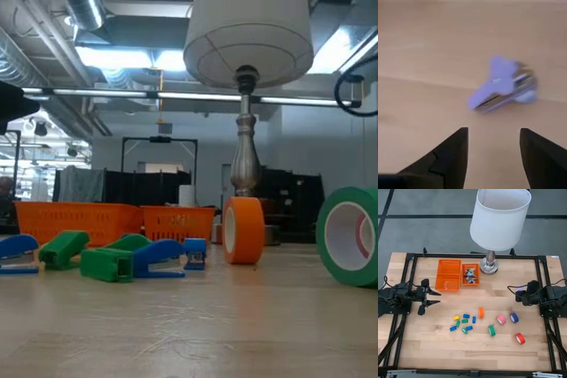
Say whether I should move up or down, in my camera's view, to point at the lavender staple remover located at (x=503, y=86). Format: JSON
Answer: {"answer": "up"}
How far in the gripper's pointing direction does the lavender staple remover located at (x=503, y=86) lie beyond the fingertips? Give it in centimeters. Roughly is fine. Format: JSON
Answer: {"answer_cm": 4}
